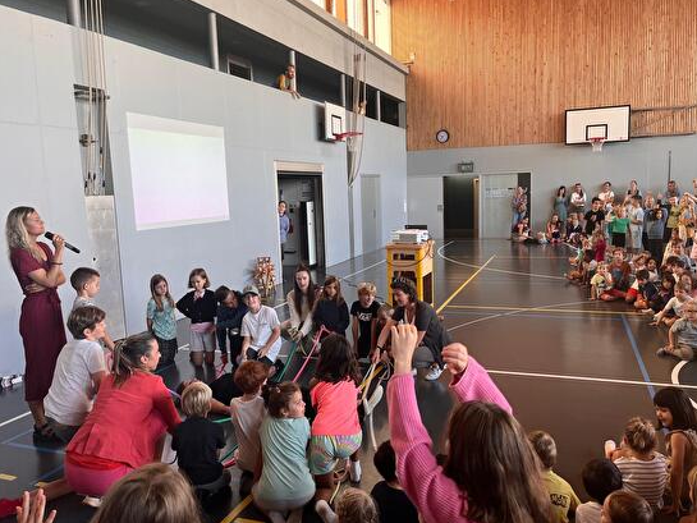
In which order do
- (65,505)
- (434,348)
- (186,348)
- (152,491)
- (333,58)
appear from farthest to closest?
(333,58) > (186,348) > (434,348) > (65,505) > (152,491)

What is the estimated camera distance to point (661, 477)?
308 centimetres

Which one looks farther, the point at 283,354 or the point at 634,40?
the point at 634,40

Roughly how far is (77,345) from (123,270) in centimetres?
388

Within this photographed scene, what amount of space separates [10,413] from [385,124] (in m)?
14.4

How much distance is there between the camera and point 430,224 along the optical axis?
20111 millimetres

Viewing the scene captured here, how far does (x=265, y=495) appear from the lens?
313 centimetres

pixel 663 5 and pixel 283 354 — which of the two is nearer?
pixel 283 354

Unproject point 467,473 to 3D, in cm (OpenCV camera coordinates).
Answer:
(32, 57, 149)

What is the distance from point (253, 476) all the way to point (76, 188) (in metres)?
4.77

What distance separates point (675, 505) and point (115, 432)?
319 centimetres

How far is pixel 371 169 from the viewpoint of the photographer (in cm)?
1636

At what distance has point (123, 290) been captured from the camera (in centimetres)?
754

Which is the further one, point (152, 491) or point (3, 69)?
point (3, 69)

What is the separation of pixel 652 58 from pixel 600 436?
16.3 meters

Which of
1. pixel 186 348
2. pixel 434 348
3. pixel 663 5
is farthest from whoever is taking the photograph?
pixel 663 5

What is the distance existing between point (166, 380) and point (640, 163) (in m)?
16.4

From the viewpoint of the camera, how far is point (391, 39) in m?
19.3

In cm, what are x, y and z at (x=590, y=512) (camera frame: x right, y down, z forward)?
(119, 123, 273)

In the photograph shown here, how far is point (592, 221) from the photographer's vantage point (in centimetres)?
1692

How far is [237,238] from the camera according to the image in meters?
10.2

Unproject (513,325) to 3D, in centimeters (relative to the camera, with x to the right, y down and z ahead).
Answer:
(223, 86, 752)

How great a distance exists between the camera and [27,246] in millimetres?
4466
